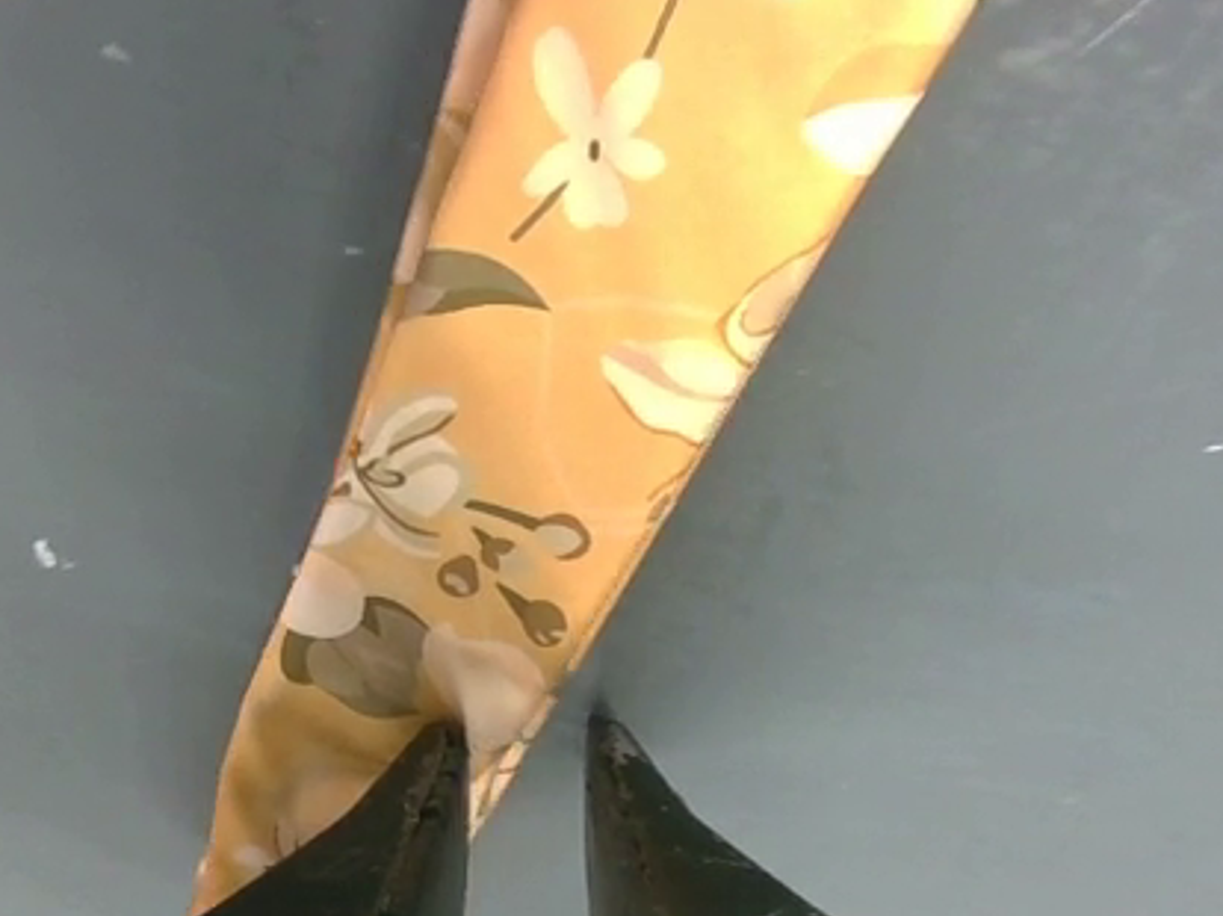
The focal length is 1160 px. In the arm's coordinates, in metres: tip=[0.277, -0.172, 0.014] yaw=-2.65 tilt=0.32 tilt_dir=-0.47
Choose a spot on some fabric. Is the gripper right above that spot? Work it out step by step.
Fabric: pixel (686, 75)
Spot straight below the gripper: (521, 750)
Error right in the picture ~ 0.016 m
Error up in the picture ~ 0.083 m
Picture right, in the arm's axes = (cos(yaw), sin(yaw)) = (cos(-2.65), sin(-2.65)) = (-0.882, -0.472)
Picture up, in the arm's axes = (-sin(yaw), cos(yaw)) = (0.472, -0.882)
Move = error right * picture right + error up * picture up = 0.016 * (-0.882, -0.472) + 0.083 * (0.472, -0.882) = (0.025, -0.081) m
Target = tip + move = (0.277, -0.172) + (0.025, -0.081) = (0.302, -0.253) m
Distance to move = sqrt(0.025**2 + (-0.081)**2) = 0.085 m
Lined up (within 0.02 m)? 0.085 >= 0.02, so no
